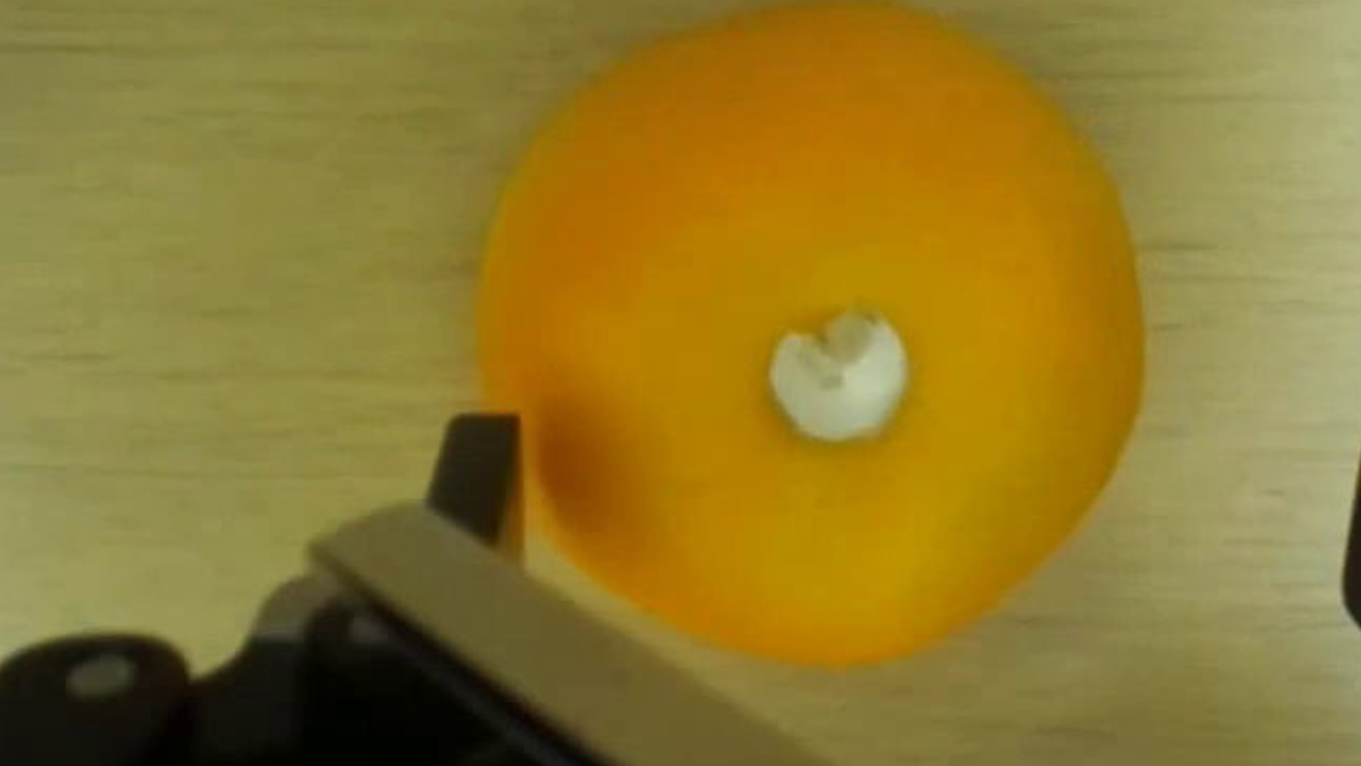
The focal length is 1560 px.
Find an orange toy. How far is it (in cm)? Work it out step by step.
Location: (817, 293)
Opposite edges: (707, 28), (925, 641)
Span in pixels = sqrt((925 - 707)**2 + (641 - 28)**2) = 651 px
Physical span ~ 7.2 cm
Distance = focal length * physical span / span in pixels = 1560 * 7.2 / 651 = 17.3 cm
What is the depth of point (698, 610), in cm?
16.9
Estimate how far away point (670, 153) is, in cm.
16.2
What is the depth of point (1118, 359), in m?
0.170
